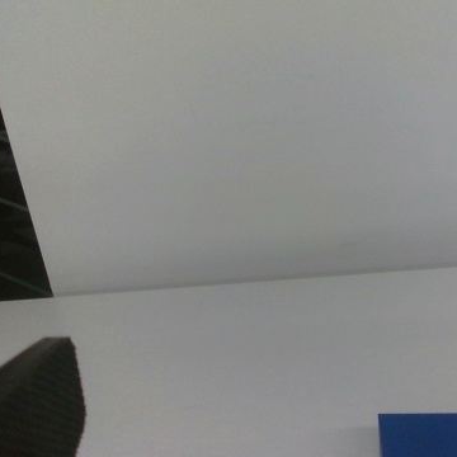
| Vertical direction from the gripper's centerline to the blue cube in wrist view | Down. |
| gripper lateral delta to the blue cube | Right 8.1 centimeters. |
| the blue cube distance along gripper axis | 15.4 centimeters. |
